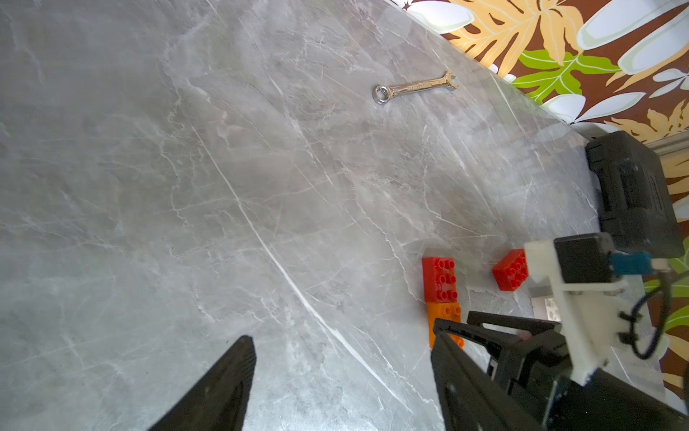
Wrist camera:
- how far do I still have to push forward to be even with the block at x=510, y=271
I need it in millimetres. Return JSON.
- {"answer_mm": 198}
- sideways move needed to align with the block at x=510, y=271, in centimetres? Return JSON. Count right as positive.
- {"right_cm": 22.9}
